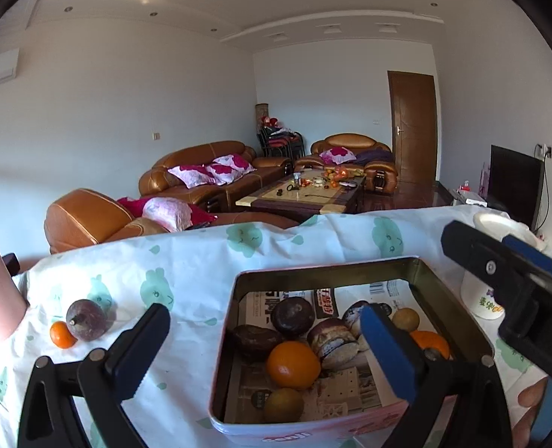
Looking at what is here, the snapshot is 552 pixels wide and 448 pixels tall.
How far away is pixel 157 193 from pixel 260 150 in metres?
2.598

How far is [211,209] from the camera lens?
82.59 inches

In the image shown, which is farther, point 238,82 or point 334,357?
point 238,82

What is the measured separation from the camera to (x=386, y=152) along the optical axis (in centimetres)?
320.9

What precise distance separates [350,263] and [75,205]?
1.320m

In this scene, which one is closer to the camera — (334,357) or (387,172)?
(334,357)

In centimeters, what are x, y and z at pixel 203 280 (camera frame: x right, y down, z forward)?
(-7.9, 6.1, 23.7)

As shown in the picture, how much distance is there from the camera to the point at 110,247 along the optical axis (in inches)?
10.10

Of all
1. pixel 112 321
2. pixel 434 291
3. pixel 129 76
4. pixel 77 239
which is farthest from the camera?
pixel 129 76

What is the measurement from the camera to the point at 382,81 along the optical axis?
327.5 cm

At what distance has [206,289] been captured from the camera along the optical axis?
0.236 m

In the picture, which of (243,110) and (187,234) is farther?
(243,110)

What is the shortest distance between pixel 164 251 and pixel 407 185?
4.320 metres

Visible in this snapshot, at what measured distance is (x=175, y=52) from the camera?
2.361 m

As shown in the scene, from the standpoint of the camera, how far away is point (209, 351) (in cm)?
18.1

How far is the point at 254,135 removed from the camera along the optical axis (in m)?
4.285

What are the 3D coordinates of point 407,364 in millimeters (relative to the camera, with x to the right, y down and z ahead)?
(47, 48, 60)

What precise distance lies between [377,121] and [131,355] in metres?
4.481

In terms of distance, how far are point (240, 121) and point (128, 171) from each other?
2.348 metres

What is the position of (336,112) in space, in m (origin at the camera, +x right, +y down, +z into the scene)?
(1.143, -2.085, 3.831)

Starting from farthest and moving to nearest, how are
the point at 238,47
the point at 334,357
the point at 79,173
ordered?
the point at 238,47 → the point at 79,173 → the point at 334,357

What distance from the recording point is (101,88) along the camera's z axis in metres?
1.601

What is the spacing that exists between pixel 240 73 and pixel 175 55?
1.589 m
